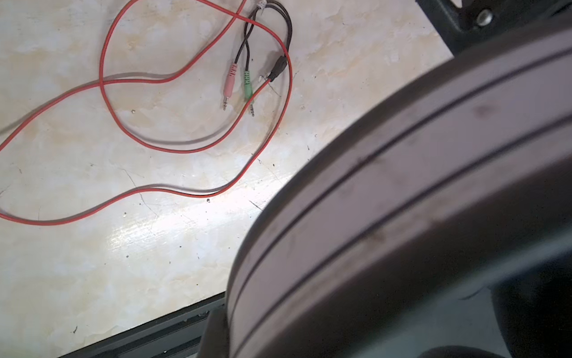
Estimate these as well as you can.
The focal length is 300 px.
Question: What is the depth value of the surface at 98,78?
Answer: Estimated at 26 cm.

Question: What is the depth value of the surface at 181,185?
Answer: Estimated at 32 cm.

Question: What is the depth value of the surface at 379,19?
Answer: Estimated at 39 cm.

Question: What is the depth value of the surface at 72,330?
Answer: Estimated at 31 cm.

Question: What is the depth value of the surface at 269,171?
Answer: Estimated at 37 cm.

